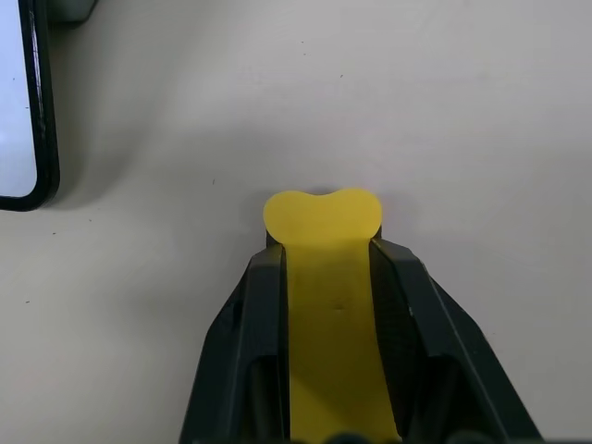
Weighing the spot at column 212, row 207 against the spot at column 352, row 328 for camera distance, the nearer is the spot at column 352, row 328.
The scene depth at the spot at column 117, row 197 is 0.12m.
The spot at column 390, row 193 sits 0.12m from the camera.
